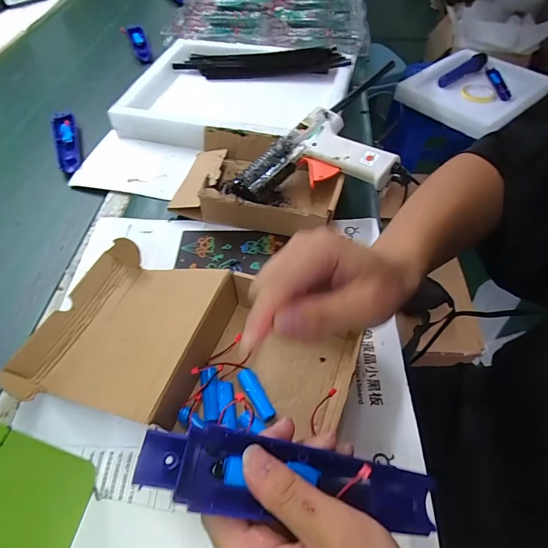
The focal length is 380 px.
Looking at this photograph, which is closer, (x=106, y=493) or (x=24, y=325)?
(x=106, y=493)

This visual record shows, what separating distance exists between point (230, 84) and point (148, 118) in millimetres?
197

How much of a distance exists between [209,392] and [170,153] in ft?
1.272

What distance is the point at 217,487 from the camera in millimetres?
201

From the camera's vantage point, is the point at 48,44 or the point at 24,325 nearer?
the point at 24,325

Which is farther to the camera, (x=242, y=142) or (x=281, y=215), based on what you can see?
(x=242, y=142)

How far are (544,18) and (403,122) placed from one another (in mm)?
915

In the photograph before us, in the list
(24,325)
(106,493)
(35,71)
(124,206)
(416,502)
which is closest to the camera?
(416,502)

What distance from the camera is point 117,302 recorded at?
0.423 m

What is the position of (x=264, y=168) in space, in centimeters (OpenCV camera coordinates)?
(-1.3, -13.9, 49.2)

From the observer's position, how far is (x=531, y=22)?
1.418 m

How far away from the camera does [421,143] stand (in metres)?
1.070

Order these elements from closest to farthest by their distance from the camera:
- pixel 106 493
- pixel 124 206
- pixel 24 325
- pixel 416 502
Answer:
pixel 416 502
pixel 106 493
pixel 24 325
pixel 124 206

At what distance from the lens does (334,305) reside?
215 millimetres

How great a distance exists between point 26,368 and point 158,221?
0.226 meters

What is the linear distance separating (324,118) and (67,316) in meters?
0.387

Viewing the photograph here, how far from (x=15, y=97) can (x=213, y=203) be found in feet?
1.889

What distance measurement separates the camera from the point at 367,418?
0.349 metres

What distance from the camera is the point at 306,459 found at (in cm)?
21.8

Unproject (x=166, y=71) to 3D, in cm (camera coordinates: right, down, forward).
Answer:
(-19.7, -37.4, 68.8)

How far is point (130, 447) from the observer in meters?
0.343

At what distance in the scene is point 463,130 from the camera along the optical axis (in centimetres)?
92.6

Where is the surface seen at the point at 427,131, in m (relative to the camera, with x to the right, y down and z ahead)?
(0.432, -0.401, 1.049)
